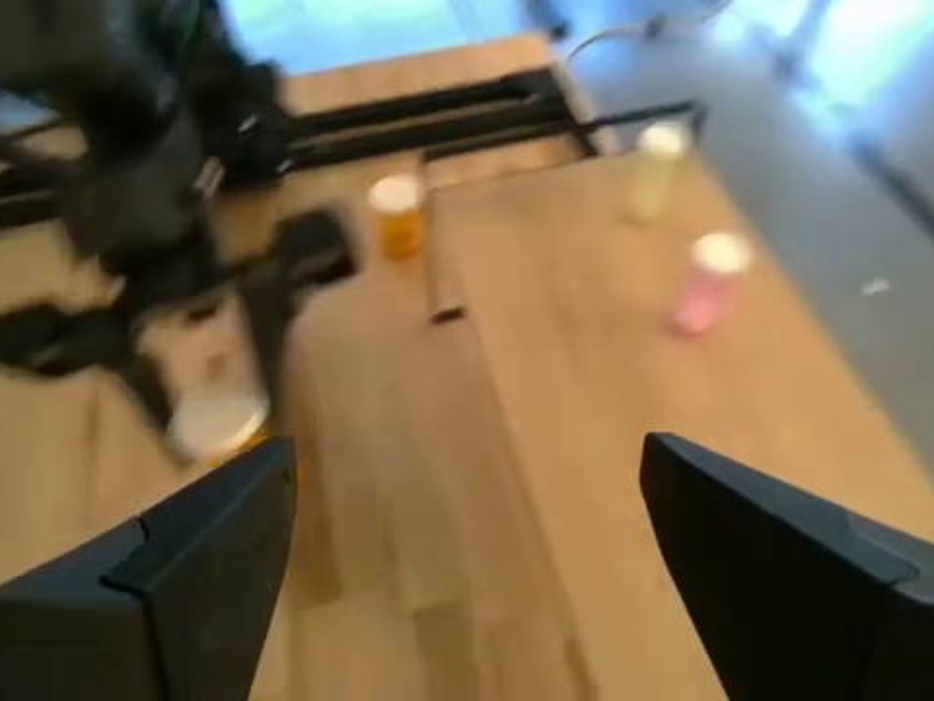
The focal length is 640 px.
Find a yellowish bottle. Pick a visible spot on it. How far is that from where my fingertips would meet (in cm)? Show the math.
Where the fingertips would meet: at (482, 460), depth ≈ 10.9 cm
Yellowish bottle: at (664, 145), depth ≈ 37.5 cm
Forward = object depth - fingertip depth = 37.5 - 10.9 = 26.6 cm
Right of the fingertips ≈ 13.4 cm
Down from the fingertips ≈ -14.2 cm
Straight-line distance = sqrt(forward^2 + right^2 + down^2) = sqrt(26.6^2 + 13.4^2 + (-14.2)^2) = 33.0 cm
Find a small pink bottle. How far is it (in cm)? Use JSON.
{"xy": [720, 250], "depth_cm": 32.4}
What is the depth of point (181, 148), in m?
0.273
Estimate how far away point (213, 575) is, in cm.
7.2
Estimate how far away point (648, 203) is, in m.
0.407
